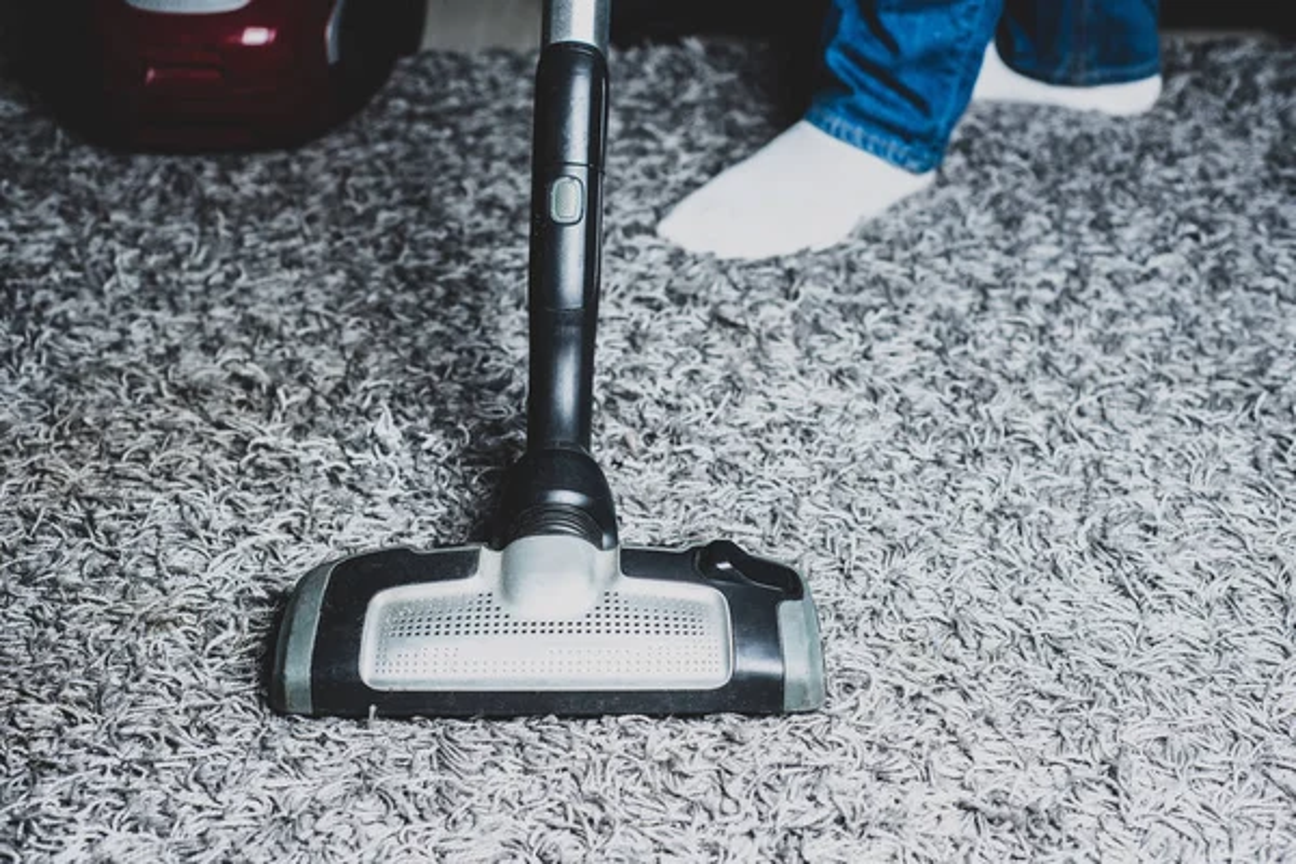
- How long is the vacuum cleaner nozzle located at (549, 636) in reality? I need it in meters. Round it.
= 0.28
